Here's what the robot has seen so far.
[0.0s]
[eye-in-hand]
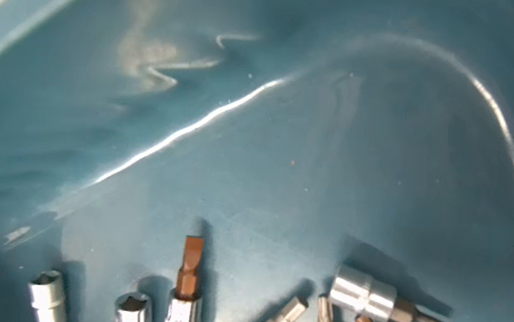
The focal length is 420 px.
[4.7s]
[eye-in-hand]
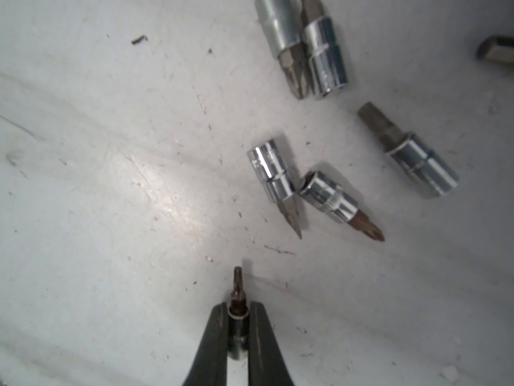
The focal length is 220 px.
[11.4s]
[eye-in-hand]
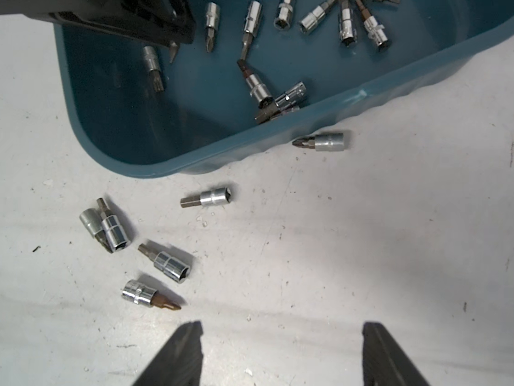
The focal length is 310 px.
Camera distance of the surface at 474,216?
169 mm.
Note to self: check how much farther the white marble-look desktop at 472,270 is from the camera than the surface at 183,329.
72 mm behind.
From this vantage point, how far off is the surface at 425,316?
I'd estimate 171 mm.
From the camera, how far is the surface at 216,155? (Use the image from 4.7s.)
Looks like 86 mm.
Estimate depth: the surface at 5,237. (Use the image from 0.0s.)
Maybe 162 mm.
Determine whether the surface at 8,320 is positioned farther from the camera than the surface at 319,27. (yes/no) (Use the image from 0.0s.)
Yes
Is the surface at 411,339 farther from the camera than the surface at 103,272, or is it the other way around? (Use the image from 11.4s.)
I'd go with the surface at 103,272.
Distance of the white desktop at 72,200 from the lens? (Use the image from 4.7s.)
About 90 mm.
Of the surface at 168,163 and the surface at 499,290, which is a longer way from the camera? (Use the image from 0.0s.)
The surface at 168,163, by depth.
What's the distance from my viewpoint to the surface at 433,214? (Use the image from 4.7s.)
89 mm or so.
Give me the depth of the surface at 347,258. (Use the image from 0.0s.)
Roughly 118 mm from the viewpoint.
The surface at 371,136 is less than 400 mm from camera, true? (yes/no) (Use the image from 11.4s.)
Yes
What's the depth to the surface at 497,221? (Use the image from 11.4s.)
Roughly 166 mm from the viewpoint.
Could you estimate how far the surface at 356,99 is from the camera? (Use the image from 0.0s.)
The surface at 356,99 sits about 111 mm away.
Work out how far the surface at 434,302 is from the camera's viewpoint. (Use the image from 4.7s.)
95 mm, roughly.
